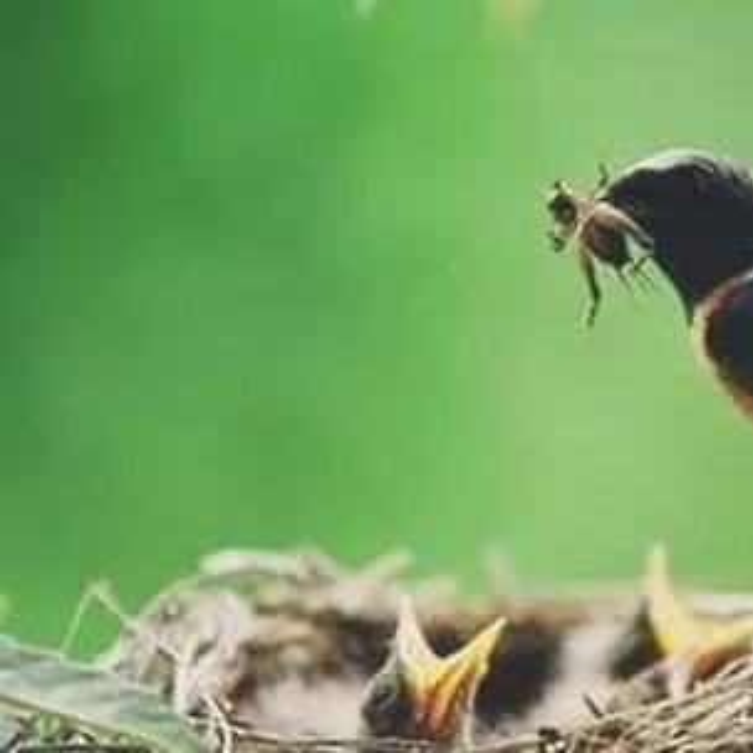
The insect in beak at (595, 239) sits 78 cm from the camera.
